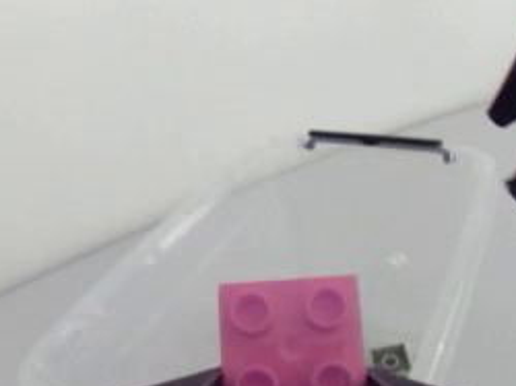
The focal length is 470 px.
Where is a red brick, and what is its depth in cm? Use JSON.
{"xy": [296, 347], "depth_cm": 10.1}
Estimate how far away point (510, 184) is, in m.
0.15
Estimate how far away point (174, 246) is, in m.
0.31
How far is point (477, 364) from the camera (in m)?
0.37
